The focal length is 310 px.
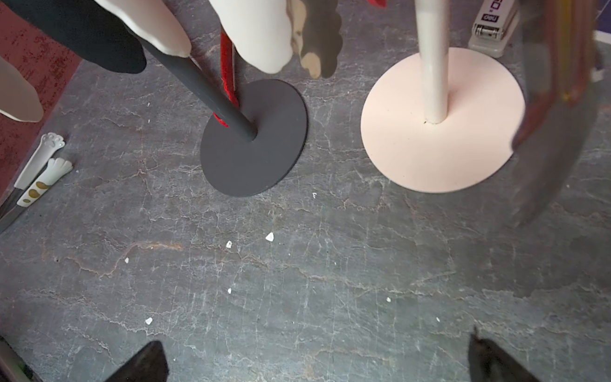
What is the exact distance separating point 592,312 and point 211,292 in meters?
0.312

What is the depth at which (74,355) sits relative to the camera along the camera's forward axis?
368 millimetres

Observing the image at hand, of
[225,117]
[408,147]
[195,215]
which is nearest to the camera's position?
[408,147]

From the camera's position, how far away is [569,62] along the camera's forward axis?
0.241 ft

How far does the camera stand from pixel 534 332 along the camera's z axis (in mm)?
216

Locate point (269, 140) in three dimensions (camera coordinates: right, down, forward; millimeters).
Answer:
(-40, -54, 354)

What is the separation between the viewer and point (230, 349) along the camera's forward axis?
0.980 feet

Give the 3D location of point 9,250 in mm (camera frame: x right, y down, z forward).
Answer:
(-439, 82, 481)

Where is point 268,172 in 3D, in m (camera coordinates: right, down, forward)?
(-0.040, -0.019, 0.341)

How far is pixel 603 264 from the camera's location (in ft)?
0.694

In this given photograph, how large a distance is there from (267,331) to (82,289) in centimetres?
26.1

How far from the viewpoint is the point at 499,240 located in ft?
0.788

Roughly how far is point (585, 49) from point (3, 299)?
0.637 metres

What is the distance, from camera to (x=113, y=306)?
36.9 cm

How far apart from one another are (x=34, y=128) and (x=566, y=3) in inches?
31.91

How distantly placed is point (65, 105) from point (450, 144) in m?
0.621

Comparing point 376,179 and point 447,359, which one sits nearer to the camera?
point 447,359

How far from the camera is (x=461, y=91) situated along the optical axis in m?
0.282

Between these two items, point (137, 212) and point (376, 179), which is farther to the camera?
point (137, 212)

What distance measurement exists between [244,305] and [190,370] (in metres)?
0.077

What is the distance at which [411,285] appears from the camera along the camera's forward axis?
25.5 centimetres

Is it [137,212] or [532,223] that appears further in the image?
[137,212]

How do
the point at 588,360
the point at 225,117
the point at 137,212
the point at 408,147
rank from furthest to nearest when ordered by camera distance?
the point at 137,212 → the point at 225,117 → the point at 408,147 → the point at 588,360
